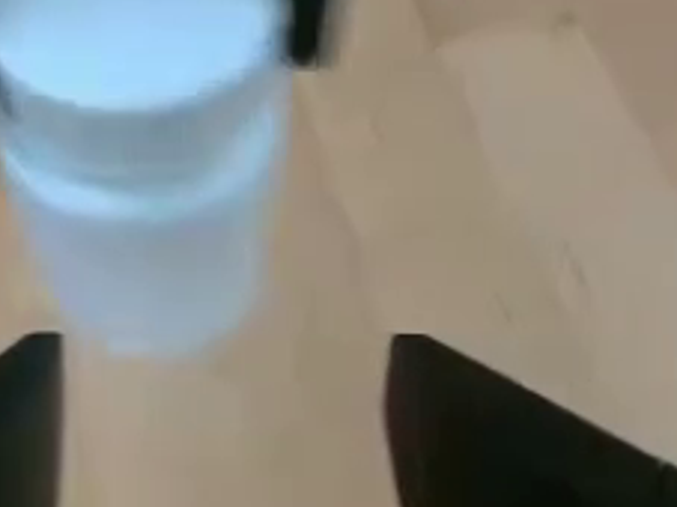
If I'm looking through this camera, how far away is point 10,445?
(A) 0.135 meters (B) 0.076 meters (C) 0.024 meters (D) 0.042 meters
(B)
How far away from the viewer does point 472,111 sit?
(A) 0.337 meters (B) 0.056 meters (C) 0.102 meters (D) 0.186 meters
(A)
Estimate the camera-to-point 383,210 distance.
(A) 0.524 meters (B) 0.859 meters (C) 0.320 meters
(C)
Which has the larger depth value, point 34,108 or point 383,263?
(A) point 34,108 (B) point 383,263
(B)
